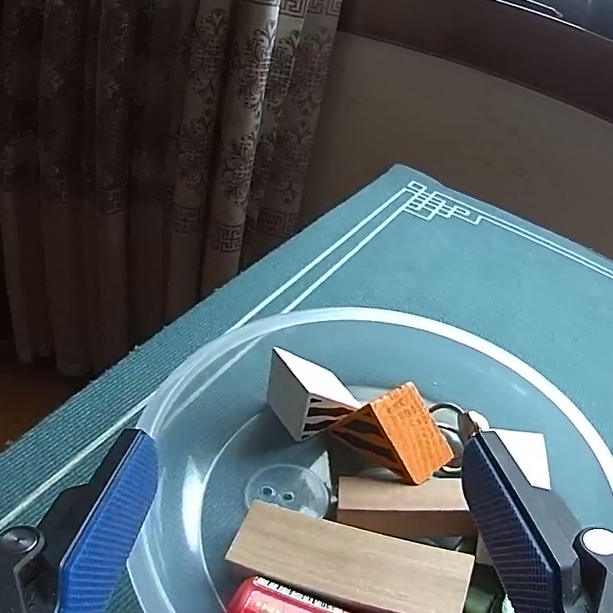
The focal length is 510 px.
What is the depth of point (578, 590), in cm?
6.3
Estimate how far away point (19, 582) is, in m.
0.061
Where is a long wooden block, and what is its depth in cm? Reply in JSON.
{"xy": [404, 582], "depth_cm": 15.8}
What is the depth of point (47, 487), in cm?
19.0
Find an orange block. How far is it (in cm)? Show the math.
Pixel: (395, 432)
Edge pixels: (368, 458), (434, 419)
Apparent size = sqrt((434 - 368)^2 + (458 - 419)^2) = 77 px
True size: about 3.5 cm
Depth = focal length * true size / apparent size = 510 * 3.5 / 77 = 23.2 cm
